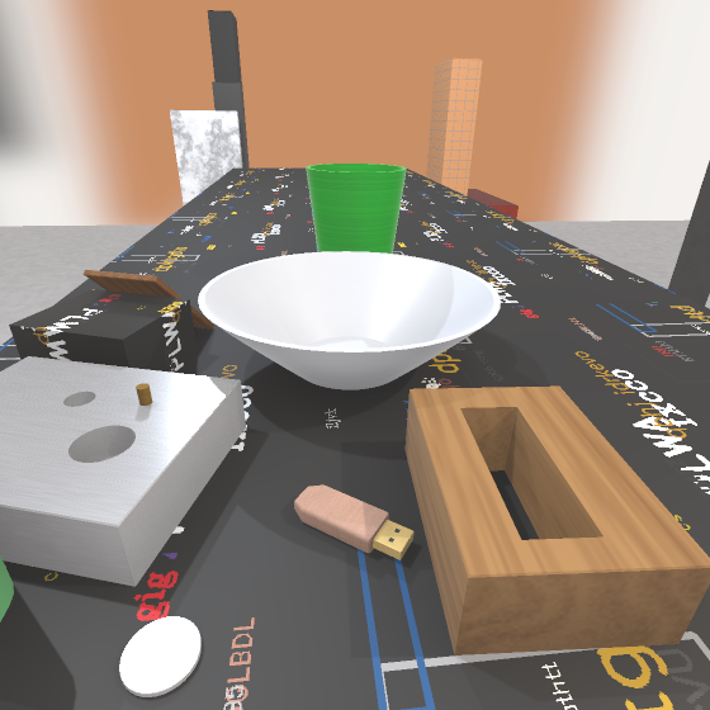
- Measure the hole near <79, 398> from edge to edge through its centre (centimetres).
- 1.4cm
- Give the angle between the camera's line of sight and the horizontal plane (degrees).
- 27°
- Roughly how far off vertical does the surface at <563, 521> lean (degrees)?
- 0°
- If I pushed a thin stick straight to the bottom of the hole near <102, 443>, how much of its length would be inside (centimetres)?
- 1.3cm
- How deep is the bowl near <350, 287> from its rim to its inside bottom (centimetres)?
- 5.1cm
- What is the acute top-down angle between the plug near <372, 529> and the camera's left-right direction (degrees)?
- 30°
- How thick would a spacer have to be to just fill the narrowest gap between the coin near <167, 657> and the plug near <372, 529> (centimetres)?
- 5.4cm
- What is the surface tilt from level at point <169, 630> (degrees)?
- 0°
